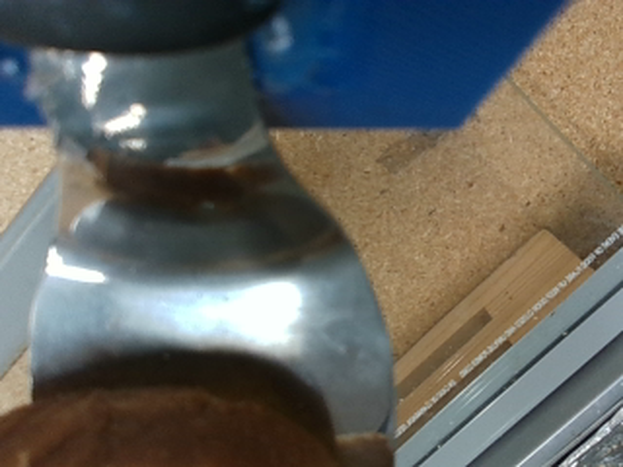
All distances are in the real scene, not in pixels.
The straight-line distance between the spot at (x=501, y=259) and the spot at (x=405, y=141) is 0.076 metres.
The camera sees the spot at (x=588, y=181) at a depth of 0.266 metres.
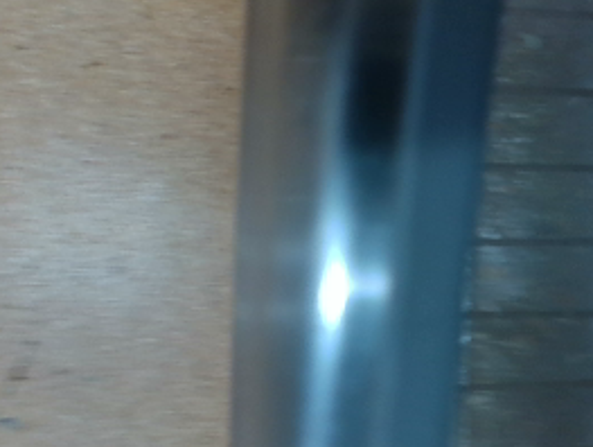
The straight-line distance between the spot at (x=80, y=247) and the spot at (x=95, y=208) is 0.017 metres.
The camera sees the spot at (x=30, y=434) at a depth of 0.291 metres.
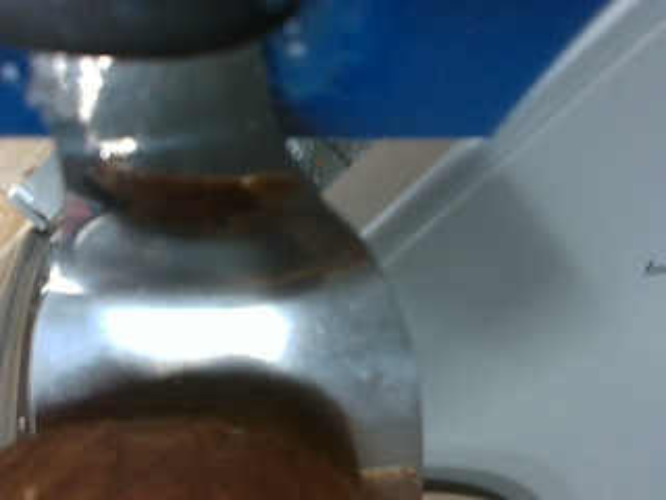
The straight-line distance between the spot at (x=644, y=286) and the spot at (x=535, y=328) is 0.033 metres.
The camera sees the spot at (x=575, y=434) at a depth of 0.218 metres.
